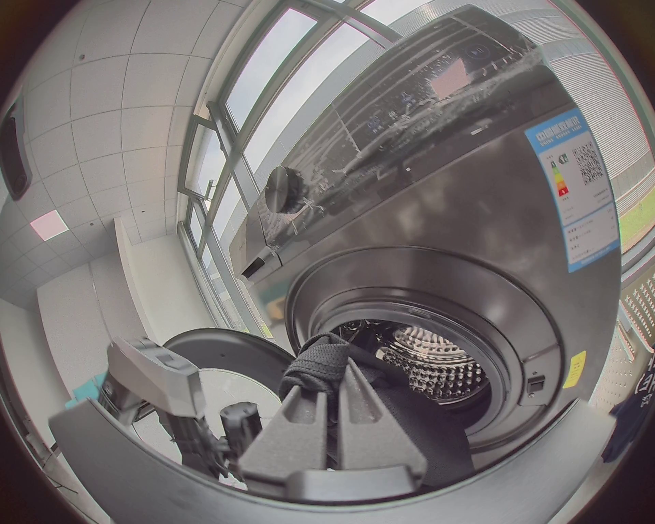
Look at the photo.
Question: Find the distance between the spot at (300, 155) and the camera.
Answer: 0.182 metres

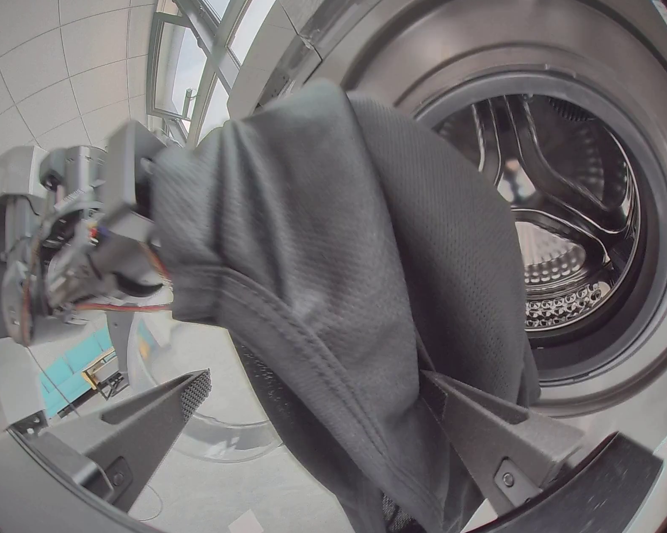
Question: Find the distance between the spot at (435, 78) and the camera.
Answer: 0.133 metres

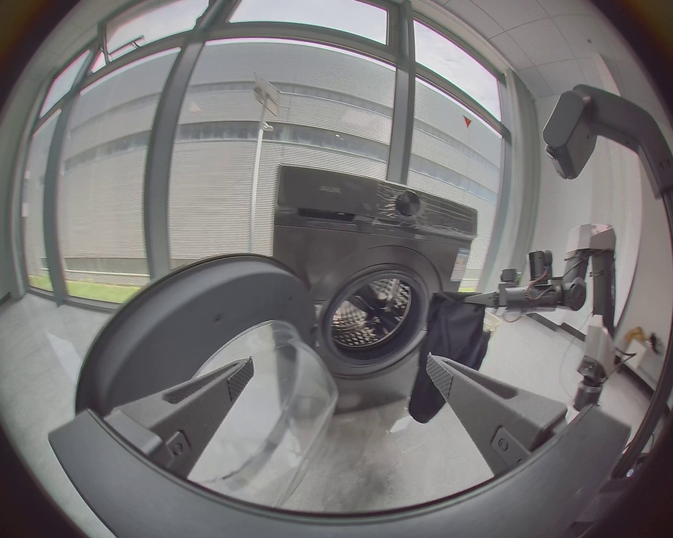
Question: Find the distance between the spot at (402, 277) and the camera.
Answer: 0.462 metres

